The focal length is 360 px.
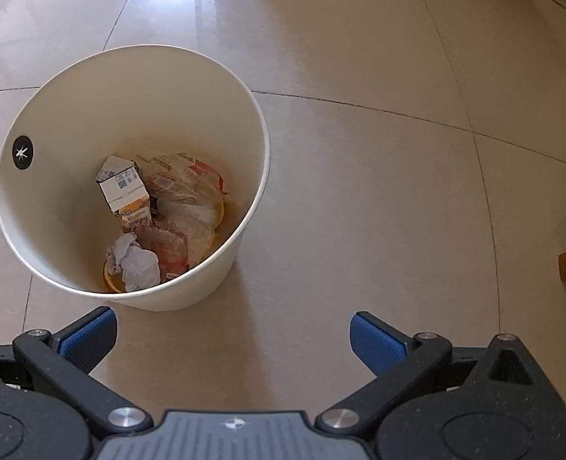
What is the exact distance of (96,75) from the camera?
0.310 metres

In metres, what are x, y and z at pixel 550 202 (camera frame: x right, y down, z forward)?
(0.639, -0.062, 0.687)

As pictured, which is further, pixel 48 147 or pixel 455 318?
pixel 455 318

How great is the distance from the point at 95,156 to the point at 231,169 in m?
0.174

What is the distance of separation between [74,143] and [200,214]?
172 mm

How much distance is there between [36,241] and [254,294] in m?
0.307

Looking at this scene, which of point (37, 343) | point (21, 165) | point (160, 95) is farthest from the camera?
point (160, 95)

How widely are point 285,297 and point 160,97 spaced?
316 millimetres

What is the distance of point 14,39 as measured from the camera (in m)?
0.583

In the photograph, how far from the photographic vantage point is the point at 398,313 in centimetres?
53.8

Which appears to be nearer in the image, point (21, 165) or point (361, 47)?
point (21, 165)

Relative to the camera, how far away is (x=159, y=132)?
15.81 inches

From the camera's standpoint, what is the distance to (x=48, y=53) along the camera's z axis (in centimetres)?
58.3

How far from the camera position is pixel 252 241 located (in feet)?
1.742

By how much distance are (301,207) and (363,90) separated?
297mm

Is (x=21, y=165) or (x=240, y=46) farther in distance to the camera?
(x=240, y=46)

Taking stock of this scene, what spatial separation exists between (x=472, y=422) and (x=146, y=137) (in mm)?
430

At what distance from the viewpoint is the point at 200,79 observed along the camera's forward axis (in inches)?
12.74

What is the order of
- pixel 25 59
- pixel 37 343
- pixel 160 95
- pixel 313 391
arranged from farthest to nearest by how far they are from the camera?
1. pixel 25 59
2. pixel 313 391
3. pixel 160 95
4. pixel 37 343

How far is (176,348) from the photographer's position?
46.2 cm

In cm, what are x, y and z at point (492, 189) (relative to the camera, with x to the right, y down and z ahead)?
(43.4, -8.1, 65.7)

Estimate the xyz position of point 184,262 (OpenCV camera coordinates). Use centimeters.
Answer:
(-11.0, 3.6, 39.5)

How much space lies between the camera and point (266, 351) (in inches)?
19.06
